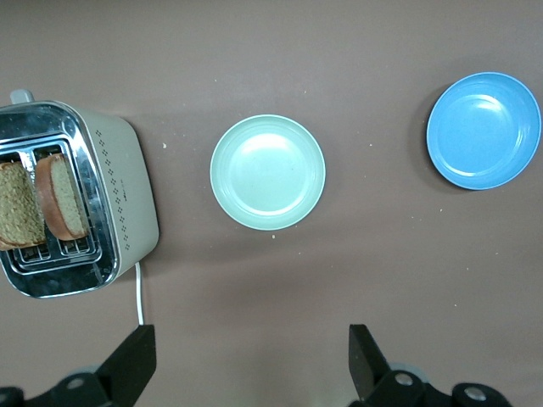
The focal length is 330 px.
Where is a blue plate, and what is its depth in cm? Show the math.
Pixel: (484, 133)
Edge pixels: (441, 173), (526, 88)
Size in pixels = sqrt((526 - 441)^2 + (173 - 88)^2) = 120 px
Physical size ≈ 20.1 cm
Distance = focal length * physical size / size in pixels = 330 * 20.1 / 120 = 55.3 cm
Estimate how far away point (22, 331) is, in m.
0.636
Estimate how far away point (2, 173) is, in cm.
39.8
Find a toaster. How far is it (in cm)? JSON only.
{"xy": [98, 144], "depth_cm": 42.8}
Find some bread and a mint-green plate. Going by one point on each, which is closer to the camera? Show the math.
Bread: pixel (61, 207), depth ≈ 38.2 cm
Mint-green plate: pixel (268, 173), depth ≈ 58.6 cm
Depths: 38.2 < 58.6
Answer: bread
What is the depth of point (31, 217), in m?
0.420
